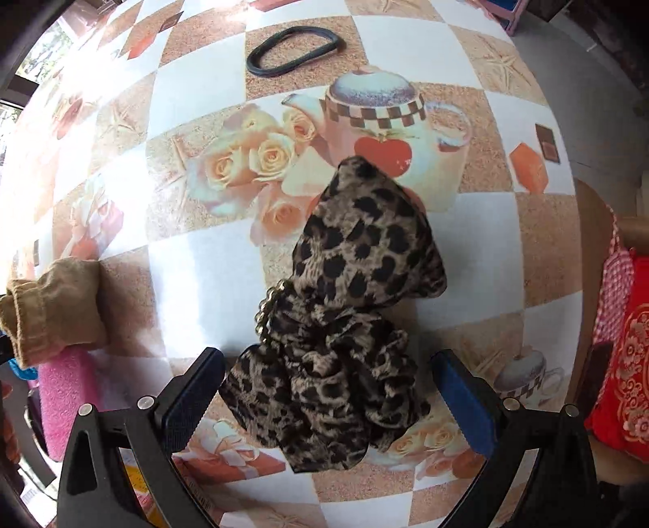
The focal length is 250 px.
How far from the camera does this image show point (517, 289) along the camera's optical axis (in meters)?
0.11

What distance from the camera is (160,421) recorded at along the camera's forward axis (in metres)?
0.06

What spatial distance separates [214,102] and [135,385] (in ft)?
0.65

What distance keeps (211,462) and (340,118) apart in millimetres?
241

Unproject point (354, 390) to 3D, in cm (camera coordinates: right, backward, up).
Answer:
(1.0, -8.7, -4.2)

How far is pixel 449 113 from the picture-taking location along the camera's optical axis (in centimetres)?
10.4

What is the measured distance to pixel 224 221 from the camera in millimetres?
117

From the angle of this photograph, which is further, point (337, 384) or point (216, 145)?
point (216, 145)

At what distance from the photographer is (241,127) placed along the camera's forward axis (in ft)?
0.36

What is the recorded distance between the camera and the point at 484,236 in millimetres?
111

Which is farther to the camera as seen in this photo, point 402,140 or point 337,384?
point 402,140

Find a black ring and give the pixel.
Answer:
(292, 51)

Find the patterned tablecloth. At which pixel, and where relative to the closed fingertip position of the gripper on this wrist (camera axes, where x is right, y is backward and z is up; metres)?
(203, 264), offset (-0.066, 0.009, 0.043)

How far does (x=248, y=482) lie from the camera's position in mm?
136

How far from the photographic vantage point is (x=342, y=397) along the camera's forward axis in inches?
3.31

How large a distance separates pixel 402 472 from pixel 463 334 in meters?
0.11

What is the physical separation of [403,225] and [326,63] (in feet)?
0.36

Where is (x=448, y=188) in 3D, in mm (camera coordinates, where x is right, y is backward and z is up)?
(61, -110, 45)

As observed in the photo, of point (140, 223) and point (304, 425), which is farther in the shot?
point (140, 223)
